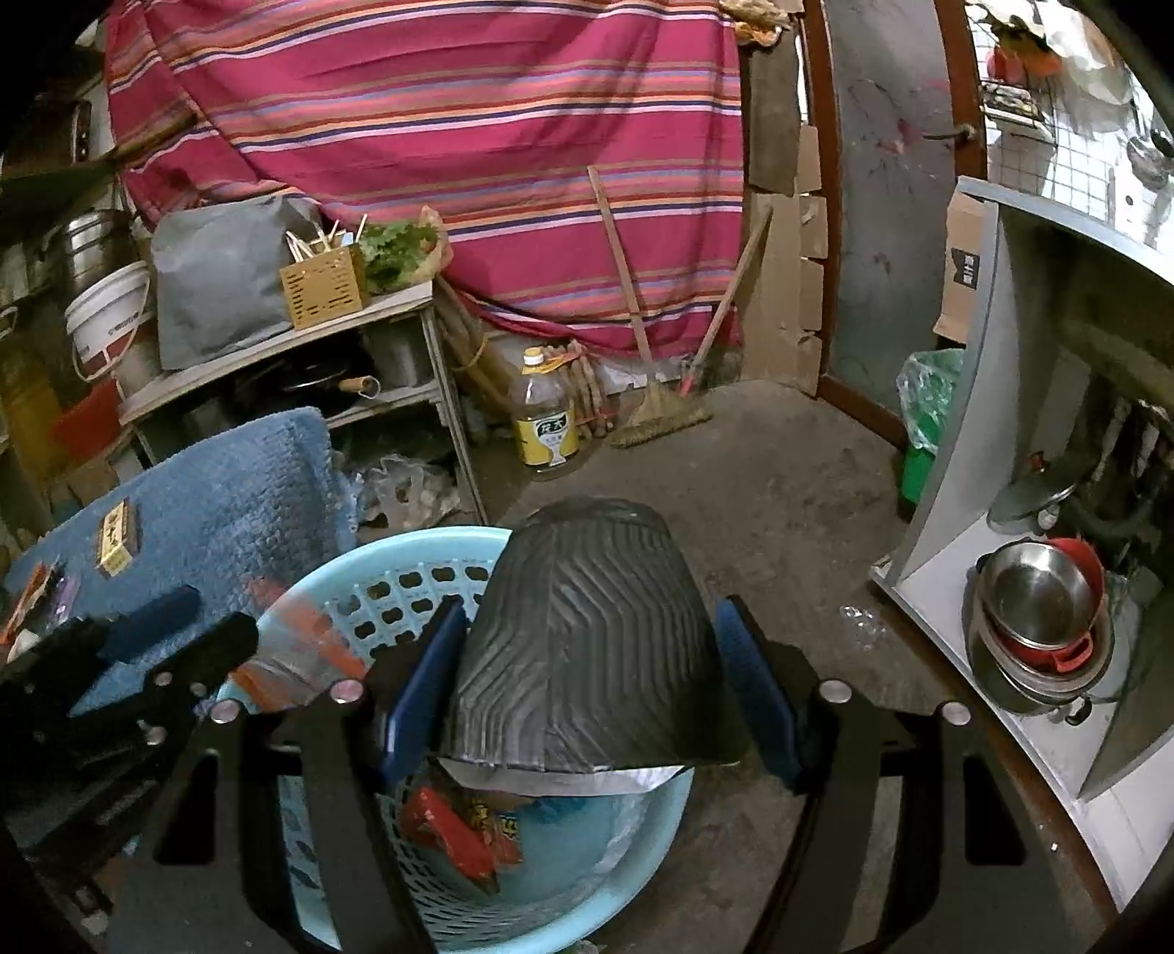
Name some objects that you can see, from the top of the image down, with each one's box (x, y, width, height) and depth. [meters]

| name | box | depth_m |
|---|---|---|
| straw broom | [588, 167, 124, 281] | 1.300 |
| yellow small box | [280, 244, 89, 85] | 0.665 |
| cooking oil bottle | [510, 347, 68, 126] | 1.091 |
| green trash bin | [897, 349, 68, 156] | 0.618 |
| red snack wrapper | [399, 785, 100, 109] | 0.239 |

